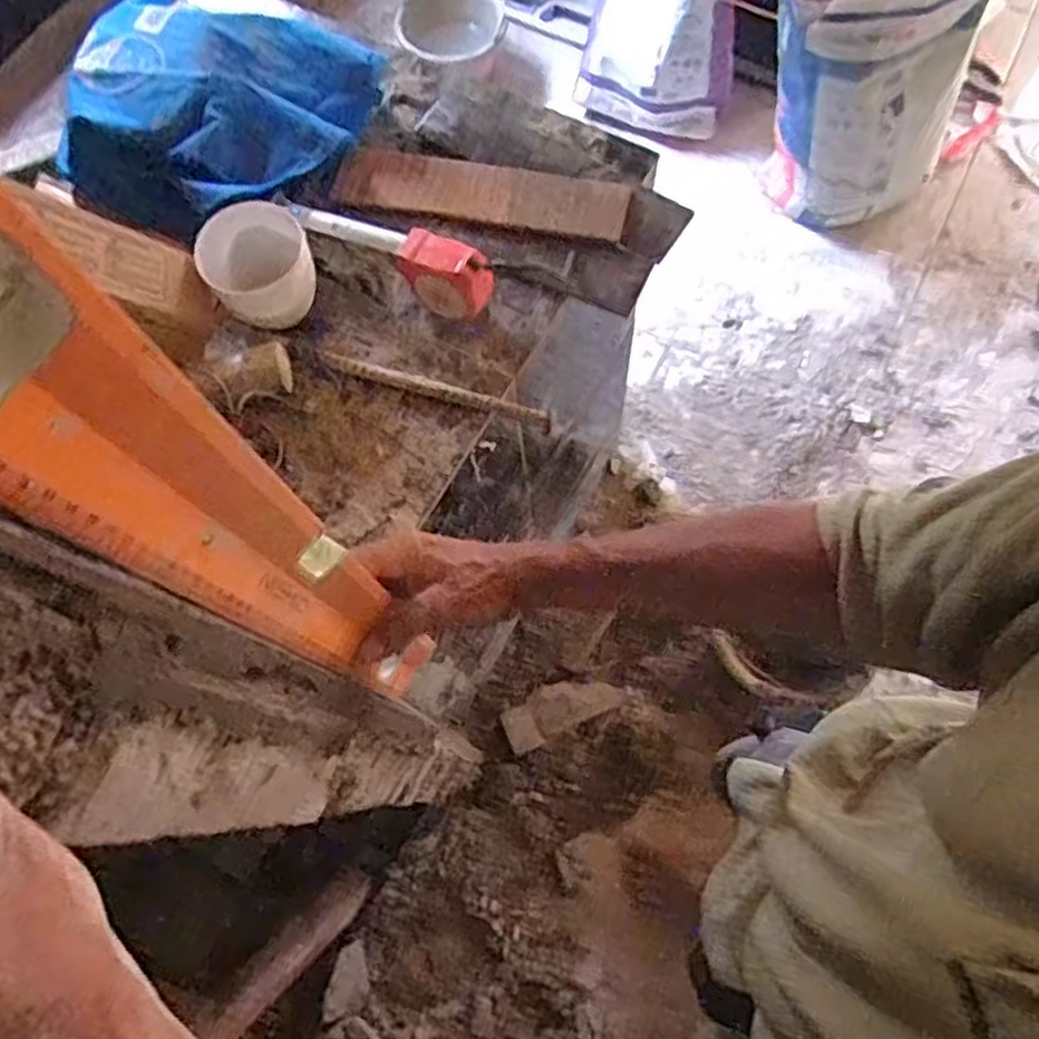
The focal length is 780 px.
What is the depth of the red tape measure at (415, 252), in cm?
70.7
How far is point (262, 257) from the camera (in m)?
0.666
